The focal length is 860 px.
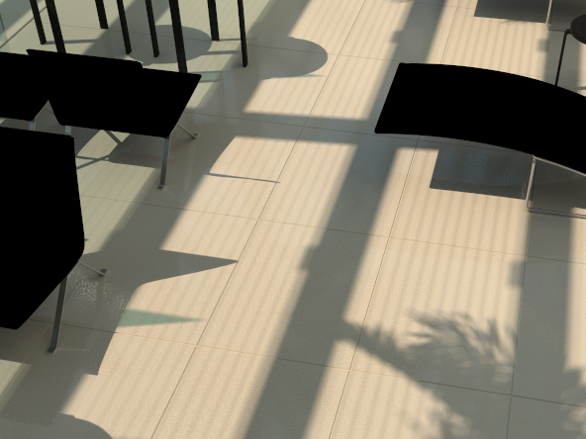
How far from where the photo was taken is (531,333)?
4496 mm

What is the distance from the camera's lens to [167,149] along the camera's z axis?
5722mm

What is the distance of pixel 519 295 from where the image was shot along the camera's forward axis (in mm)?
4750

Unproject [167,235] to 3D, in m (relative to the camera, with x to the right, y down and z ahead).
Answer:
(-0.75, 0.11, 5.30)

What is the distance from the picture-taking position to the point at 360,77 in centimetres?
684

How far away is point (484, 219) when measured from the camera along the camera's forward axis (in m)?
5.32

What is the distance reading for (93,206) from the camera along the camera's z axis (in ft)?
18.3

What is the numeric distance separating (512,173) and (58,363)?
123 inches

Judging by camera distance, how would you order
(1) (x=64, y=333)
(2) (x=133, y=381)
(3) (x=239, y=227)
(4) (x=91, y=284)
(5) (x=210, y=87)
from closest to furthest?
(2) (x=133, y=381)
(1) (x=64, y=333)
(4) (x=91, y=284)
(3) (x=239, y=227)
(5) (x=210, y=87)

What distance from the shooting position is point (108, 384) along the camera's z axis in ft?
14.2

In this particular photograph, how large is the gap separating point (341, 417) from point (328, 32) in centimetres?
423

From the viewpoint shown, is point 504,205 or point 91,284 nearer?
point 91,284

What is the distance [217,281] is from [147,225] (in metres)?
0.70

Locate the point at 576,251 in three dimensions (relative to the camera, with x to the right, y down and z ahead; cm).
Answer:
(168, 19, 504)

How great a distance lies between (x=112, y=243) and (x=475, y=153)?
2489 mm

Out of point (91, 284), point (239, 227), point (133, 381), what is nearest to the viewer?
point (133, 381)

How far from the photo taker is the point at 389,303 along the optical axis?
15.5 feet

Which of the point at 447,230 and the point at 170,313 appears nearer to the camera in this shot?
the point at 170,313

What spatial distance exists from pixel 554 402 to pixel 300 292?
1528mm

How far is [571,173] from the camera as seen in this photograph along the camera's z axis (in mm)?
5707

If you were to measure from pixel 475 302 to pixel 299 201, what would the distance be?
1.39 metres

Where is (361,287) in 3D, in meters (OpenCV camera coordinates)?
(0.39, 0.38, 4.85)

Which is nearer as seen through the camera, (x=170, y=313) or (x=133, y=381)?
(x=133, y=381)
